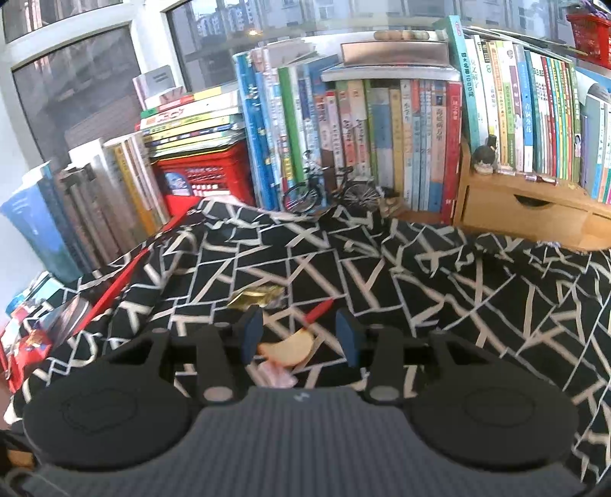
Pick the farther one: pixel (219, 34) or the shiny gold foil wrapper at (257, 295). pixel (219, 34)
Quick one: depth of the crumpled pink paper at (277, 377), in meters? 0.28 m
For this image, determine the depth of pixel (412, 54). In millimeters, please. 330 mm
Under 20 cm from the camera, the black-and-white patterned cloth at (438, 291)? no
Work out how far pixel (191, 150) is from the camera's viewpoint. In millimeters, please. 488 mm
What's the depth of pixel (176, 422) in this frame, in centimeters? 4 cm
